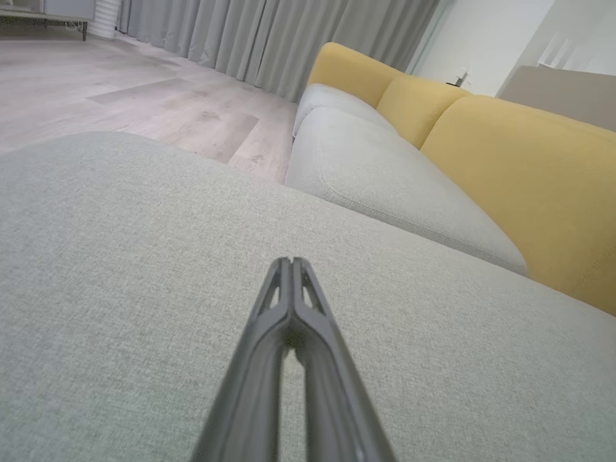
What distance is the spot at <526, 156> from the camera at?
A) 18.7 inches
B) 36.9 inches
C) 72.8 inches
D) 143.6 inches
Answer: B)
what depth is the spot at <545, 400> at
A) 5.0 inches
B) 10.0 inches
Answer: B)
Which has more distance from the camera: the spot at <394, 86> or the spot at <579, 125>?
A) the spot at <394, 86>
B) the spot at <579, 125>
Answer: A)
